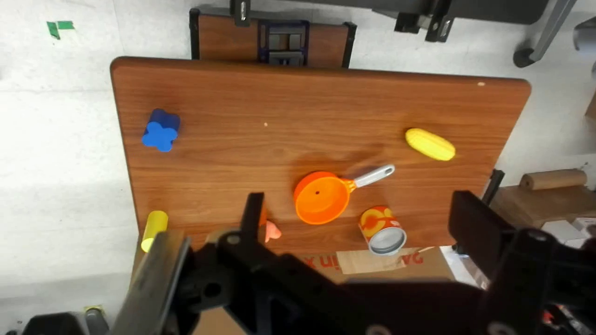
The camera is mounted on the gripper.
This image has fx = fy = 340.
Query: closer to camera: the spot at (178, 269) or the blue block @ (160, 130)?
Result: the spot at (178, 269)
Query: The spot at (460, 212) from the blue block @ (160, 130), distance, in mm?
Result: 358 mm
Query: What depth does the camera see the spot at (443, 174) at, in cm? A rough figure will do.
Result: 58 cm
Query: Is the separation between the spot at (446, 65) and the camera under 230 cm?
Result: yes
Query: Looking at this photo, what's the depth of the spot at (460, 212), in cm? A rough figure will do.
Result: 15 cm
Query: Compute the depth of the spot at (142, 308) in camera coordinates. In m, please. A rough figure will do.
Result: 0.08 m
